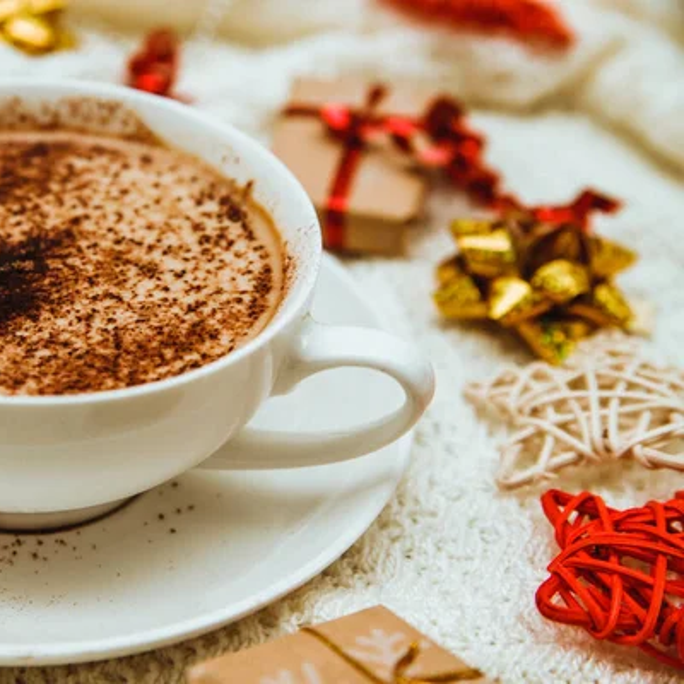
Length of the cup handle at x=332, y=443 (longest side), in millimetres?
~42 millimetres
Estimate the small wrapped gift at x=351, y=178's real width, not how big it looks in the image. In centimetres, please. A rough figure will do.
~5 centimetres
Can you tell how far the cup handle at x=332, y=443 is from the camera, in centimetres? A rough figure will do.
~29 centimetres
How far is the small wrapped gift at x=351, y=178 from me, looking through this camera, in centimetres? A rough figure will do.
~40 centimetres
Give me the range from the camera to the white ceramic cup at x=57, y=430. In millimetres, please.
~258 millimetres
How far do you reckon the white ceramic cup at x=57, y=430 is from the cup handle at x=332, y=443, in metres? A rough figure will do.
~0.06 metres
